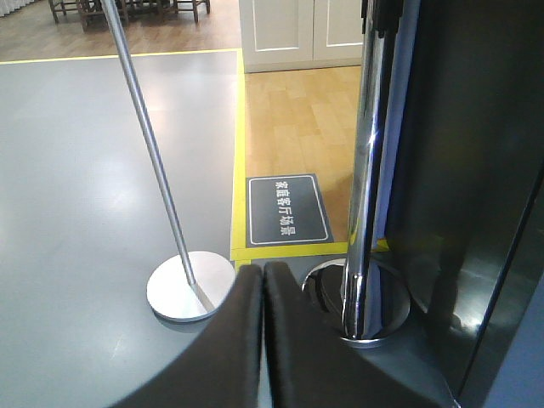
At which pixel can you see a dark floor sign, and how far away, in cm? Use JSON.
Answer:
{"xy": [287, 212], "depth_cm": 161.3}

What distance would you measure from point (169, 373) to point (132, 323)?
1269 millimetres

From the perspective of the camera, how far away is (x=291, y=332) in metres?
0.08

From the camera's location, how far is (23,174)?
198.5 cm

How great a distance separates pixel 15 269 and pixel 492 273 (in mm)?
1443

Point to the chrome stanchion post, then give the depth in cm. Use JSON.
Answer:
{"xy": [366, 170], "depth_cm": 95.7}

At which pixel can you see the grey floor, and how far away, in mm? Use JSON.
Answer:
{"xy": [76, 170], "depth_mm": 1985}

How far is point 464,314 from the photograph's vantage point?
0.88m

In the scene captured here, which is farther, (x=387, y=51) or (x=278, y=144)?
(x=278, y=144)

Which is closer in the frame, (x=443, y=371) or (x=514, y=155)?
(x=514, y=155)

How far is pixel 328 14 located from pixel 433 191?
213.7cm

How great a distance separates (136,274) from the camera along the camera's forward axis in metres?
1.39

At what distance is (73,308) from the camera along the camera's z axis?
4.234 ft

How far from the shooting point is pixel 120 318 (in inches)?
48.99

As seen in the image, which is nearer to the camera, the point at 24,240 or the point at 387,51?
the point at 387,51

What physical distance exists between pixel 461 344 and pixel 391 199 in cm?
49.7

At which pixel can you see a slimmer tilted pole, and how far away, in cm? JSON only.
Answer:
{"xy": [150, 144], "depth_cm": 99.7}

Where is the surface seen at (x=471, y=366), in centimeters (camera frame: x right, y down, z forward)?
(42.5, 36.8, 86.2)

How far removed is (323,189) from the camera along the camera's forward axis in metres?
1.73

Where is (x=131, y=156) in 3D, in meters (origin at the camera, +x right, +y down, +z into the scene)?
(-0.635, -0.140, 2.050)

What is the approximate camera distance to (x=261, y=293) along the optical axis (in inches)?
3.83
